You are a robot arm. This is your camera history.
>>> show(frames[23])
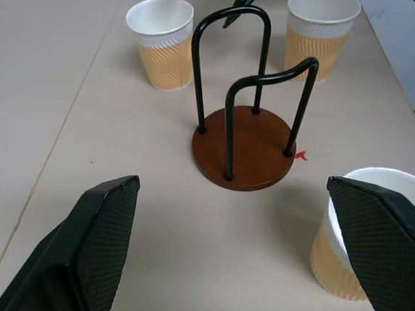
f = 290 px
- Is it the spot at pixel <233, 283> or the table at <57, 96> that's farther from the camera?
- The table at <57, 96>, by depth.
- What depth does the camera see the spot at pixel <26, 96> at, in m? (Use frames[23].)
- The camera is 0.367 m from the spot at pixel <26, 96>.
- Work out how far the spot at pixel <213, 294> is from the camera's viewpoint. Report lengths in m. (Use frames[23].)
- Depth: 0.218 m.
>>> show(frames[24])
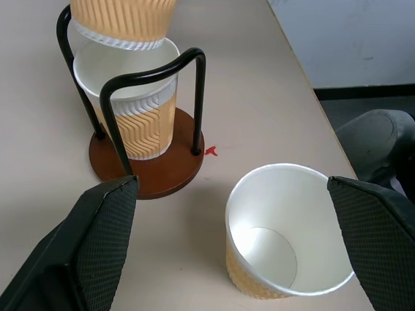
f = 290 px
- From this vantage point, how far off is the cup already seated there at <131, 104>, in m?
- Maybe 0.187 m.
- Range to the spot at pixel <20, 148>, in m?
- Roughly 0.262 m from the viewpoint.
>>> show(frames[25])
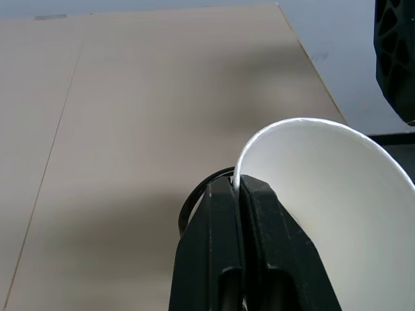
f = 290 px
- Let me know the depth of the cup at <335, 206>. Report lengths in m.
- It's 0.128 m away.
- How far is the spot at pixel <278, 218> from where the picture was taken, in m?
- It's about 0.068 m away.
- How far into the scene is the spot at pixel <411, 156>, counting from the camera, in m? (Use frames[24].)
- I'd estimate 0.404 m.
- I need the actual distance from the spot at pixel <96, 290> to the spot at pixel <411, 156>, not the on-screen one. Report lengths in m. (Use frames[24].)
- Best guess: 0.461 m.
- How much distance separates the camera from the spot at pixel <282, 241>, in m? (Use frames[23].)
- The depth is 0.239 m.
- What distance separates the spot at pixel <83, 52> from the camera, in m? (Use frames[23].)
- The spot at pixel <83, 52> sits about 0.418 m away.
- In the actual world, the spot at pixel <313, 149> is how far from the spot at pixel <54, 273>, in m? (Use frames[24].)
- About 0.268 m.
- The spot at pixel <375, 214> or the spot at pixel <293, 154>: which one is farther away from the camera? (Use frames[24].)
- I'd go with the spot at pixel <293, 154>.
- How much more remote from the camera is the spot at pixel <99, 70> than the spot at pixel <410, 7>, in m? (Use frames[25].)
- It's 0.363 m deeper.
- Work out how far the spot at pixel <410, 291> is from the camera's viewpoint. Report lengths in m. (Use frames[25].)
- Depth: 0.089 m.
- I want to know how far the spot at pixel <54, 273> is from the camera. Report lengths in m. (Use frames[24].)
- It's 0.056 m away.
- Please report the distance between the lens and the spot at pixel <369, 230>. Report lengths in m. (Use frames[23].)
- Looks like 0.079 m.
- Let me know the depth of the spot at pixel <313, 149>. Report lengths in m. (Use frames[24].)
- 0.286 m, roughly.
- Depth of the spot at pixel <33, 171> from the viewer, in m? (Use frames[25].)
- Estimated at 0.343 m.
